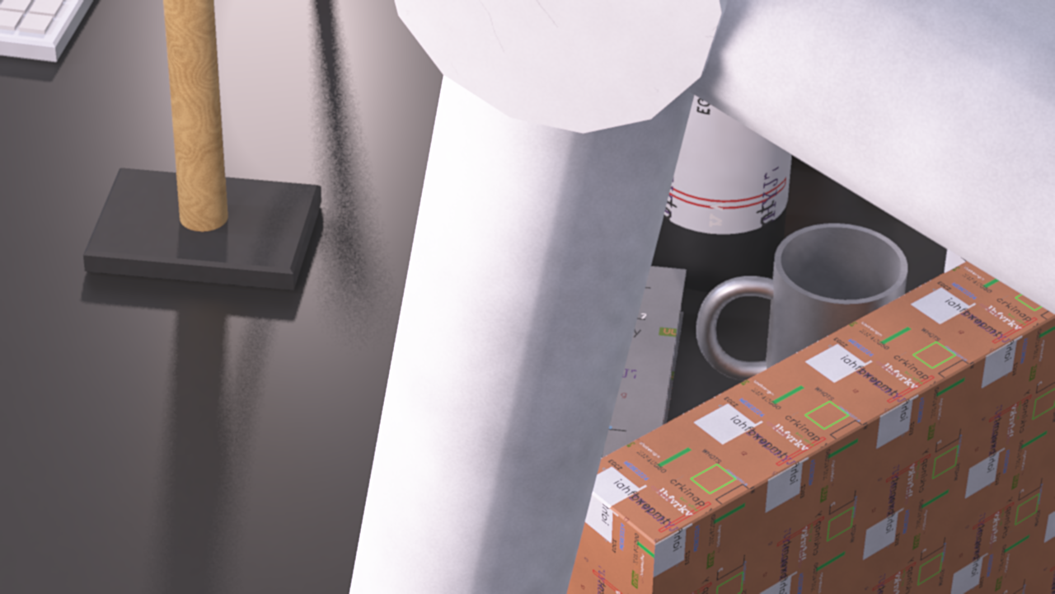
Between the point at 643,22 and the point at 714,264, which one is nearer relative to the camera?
the point at 643,22

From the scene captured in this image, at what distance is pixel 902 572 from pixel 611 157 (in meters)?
0.512

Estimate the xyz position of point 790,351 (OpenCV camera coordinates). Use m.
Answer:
(0.131, 0.027, 1.392)

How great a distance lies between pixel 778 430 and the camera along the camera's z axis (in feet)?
3.734

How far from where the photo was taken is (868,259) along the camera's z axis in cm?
141.5

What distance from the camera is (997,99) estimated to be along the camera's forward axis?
2.209 feet

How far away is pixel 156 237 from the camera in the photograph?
1.525 m

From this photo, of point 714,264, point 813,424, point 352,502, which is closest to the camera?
point 813,424

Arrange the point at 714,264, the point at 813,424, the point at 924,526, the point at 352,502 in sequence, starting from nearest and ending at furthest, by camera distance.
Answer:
the point at 813,424 → the point at 924,526 → the point at 352,502 → the point at 714,264

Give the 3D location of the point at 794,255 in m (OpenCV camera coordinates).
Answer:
(0.135, -0.021, 1.410)

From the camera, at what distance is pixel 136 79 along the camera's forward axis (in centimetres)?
167.4

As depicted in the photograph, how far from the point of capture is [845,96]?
68.8cm

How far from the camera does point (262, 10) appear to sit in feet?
5.701

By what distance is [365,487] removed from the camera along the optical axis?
1389mm

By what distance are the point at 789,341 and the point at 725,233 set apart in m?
0.121

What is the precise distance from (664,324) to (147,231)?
0.971ft

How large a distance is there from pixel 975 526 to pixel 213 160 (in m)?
0.484

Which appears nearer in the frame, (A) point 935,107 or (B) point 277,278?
(A) point 935,107

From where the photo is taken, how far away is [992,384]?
47.02 inches

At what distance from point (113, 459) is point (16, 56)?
0.378 metres

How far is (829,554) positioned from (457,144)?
1.488 ft

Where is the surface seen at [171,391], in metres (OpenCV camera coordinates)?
(-0.185, 0.049, 1.446)
